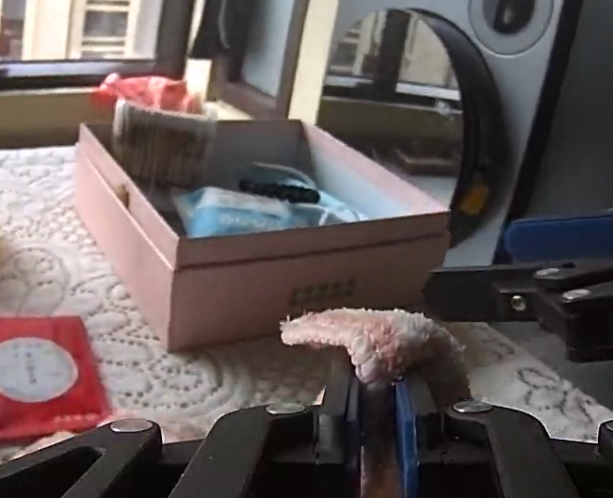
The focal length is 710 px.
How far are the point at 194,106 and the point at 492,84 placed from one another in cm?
117.6

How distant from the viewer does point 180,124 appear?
1.685 ft

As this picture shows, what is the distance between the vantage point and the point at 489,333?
45.9cm

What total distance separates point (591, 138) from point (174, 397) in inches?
38.18

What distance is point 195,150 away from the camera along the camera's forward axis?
52.4cm

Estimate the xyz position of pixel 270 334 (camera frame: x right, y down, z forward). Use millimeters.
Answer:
(-21, 51, 417)

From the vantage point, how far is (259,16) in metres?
1.948

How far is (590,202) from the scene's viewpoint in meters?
1.135

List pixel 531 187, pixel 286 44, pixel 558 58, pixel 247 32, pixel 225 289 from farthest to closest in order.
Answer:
pixel 247 32 → pixel 286 44 → pixel 531 187 → pixel 558 58 → pixel 225 289

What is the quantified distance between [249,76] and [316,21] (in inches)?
15.59

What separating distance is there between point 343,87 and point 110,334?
1225 millimetres

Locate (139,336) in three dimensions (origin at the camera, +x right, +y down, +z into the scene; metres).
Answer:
(-0.095, 0.050, 0.392)

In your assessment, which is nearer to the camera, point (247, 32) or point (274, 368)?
point (274, 368)

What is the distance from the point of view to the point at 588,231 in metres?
0.276

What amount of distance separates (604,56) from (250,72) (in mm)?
1195

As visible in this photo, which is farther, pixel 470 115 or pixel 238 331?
pixel 470 115

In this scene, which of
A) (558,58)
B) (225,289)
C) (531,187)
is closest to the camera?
(225,289)

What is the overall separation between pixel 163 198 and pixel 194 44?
1.659m

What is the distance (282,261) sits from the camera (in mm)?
396

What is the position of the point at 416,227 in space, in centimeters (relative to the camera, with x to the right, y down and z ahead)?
(7.0, -1.4, 44.5)

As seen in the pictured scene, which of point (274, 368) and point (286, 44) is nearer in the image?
point (274, 368)

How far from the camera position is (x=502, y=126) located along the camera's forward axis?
1225 mm

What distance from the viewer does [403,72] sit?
1.336 m
